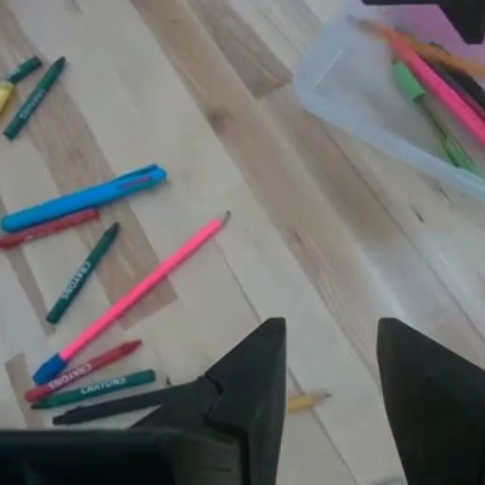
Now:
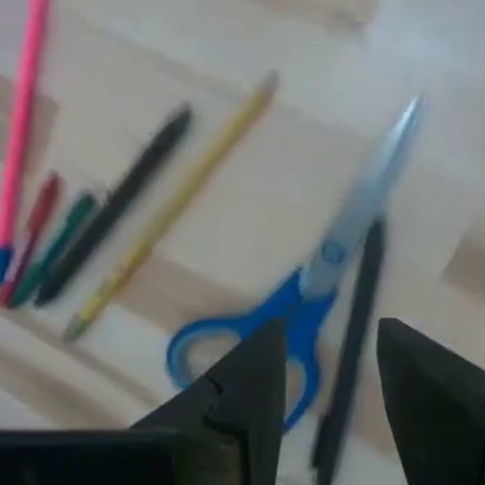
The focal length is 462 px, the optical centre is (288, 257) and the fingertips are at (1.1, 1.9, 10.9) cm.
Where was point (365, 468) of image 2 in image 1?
out of view
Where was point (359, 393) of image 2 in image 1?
out of view
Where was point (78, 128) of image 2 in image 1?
[177, 323]
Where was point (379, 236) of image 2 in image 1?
out of view
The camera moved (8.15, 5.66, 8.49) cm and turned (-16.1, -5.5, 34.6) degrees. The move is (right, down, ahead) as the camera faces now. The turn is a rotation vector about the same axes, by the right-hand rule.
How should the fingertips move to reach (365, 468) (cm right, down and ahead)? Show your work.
In image 1: out of view, so can't triangulate
Estimated depth ≈ 23.0 cm
Right of the camera = (x − centre x) × depth ÷ focal length = (365 − 288) × 23.0 ÷ 462 = 3.8 cm
Down from the camera = (y − centre y) × depth ÷ focal length = (468 − 257) × 23.0 ÷ 462 = 10.5 cm
Offset = (right, down, depth) − fingertips = (3.8, 10.5, 23.0) − (1.1, 1.9, 10.9) = (2.7, 8.6, 12.1) cm
Is that point where the fingertips would close? no
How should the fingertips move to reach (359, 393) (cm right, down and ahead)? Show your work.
In image 1: out of view, so can't triangulate
Estimated depth ≈ 22.7 cm
Right of the camera = (x − centre x) × depth ÷ focal length = (359 − 288) × 22.7 ÷ 462 = 3.5 cm
Down from the camera = (y − centre y) × depth ÷ focal length = (393 − 257) × 22.7 ÷ 462 = 6.7 cm
Offset = (right, down, depth) − fingertips = (3.5, 6.7, 22.7) − (1.1, 1.9, 10.9) = (2.4, 4.8, 11.8) cm
Is that point where the fingertips would close? no
